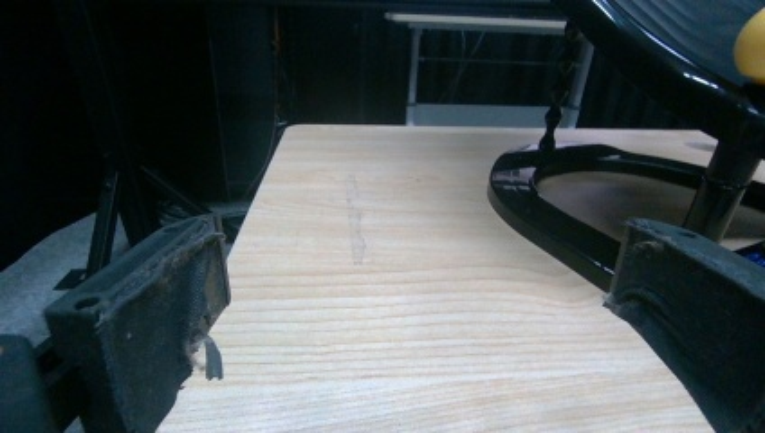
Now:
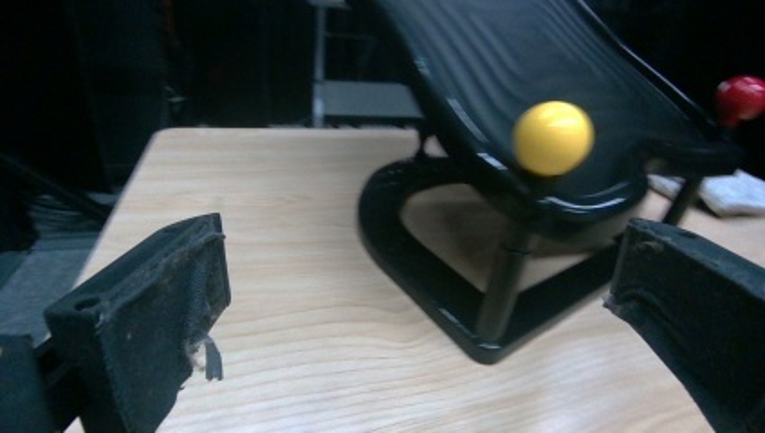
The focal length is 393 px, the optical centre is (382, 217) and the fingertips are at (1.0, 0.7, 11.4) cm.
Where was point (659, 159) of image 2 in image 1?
out of view
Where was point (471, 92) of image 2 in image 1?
[658, 18]
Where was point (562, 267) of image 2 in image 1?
[745, 245]
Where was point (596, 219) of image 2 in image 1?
out of view
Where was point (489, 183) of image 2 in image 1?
[698, 105]
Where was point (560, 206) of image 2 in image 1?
out of view
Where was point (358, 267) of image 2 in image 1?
[501, 235]
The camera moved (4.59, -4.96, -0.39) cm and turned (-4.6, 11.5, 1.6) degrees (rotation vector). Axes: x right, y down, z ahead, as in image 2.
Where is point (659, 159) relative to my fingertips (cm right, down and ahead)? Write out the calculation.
Same point in image 1: out of view, so can't triangulate
Depth by eye ≈ 25.5 cm
Right of the camera = (x - centre x) × depth / focal length = (659 - 382) × 25.5 / 393 = 18.0 cm
Down from the camera = (y - centre y) × depth / focal length = (159 - 217) × 25.5 / 393 = -3.8 cm
Offset = (right, down, depth) - fingertips = (18.0, -3.8, 25.5) - (1.0, 0.7, 11.4) = (17.0, -4.5, 14.1) cm
Between the fingers? no
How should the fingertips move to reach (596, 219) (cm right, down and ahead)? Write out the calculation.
Same point in image 1: out of view, so can't triangulate
Depth by eye ≈ 18.8 cm
Right of the camera = (x - centre x) × depth / focal length = (596 - 382) × 18.8 / 393 = 10.2 cm
Down from the camera = (y - centre y) × depth / focal length = (219 - 217) × 18.8 / 393 = 0.1 cm
Offset = (right, down, depth) - fingertips = (10.2, 0.1, 18.8) - (1.0, 0.7, 11.4) = (9.2, -0.6, 7.4) cm
Between the fingers? no
